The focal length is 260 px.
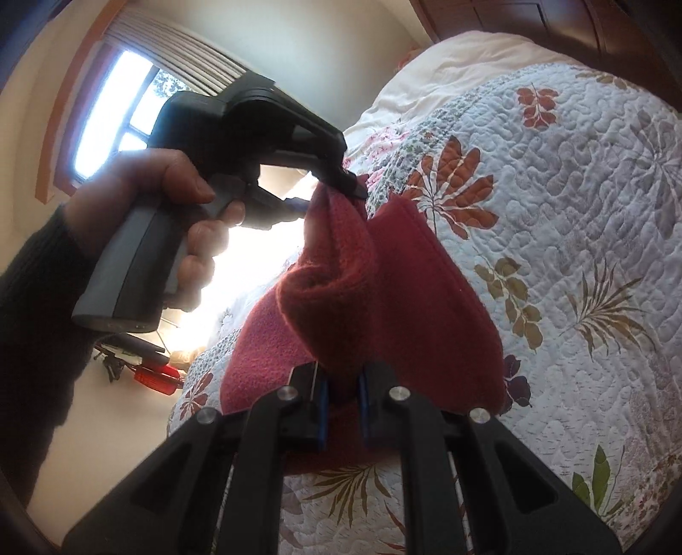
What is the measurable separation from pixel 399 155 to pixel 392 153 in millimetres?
371

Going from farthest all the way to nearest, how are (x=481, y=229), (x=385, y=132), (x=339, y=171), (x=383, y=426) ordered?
(x=385, y=132)
(x=481, y=229)
(x=339, y=171)
(x=383, y=426)

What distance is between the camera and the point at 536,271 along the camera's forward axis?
20.3 cm

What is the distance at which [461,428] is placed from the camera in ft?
0.217

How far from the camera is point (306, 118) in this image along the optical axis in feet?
0.449

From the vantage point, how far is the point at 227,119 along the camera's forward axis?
10.9 centimetres

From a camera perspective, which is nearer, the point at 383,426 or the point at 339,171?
the point at 383,426

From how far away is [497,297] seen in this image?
202 millimetres

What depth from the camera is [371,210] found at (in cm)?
40.0

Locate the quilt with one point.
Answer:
[576,192]

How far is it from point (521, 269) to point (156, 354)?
248.7 centimetres

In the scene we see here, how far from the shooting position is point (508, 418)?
142 mm

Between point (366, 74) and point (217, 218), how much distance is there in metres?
1.833

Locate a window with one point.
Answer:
(115, 111)

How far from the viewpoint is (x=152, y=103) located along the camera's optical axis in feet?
3.973

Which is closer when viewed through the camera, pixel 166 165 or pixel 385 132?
pixel 166 165

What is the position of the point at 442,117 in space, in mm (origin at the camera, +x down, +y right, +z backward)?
(-238, 145, -309)

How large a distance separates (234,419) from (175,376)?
102.00 inches

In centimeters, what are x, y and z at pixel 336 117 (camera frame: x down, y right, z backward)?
(-109.7, -4.3, -151.3)
